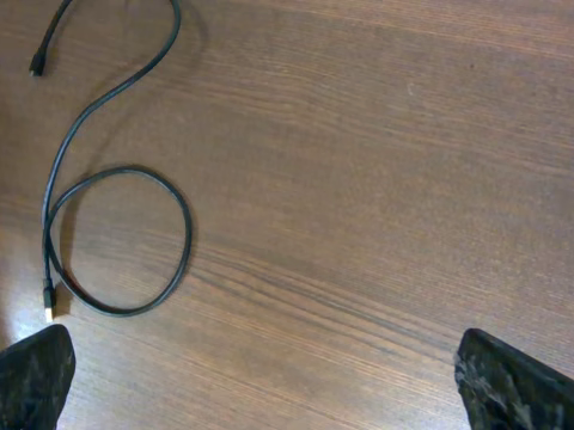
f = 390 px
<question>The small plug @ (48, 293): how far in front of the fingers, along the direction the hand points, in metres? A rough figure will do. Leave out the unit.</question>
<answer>0.24</answer>
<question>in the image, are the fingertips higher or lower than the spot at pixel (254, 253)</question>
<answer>lower</answer>
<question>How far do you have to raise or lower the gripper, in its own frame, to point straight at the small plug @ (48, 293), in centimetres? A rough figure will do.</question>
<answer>down: 15</answer>
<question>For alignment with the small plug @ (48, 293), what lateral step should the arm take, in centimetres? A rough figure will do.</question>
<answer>left: 21</answer>
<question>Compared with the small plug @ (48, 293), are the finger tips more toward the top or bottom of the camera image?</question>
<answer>bottom</answer>
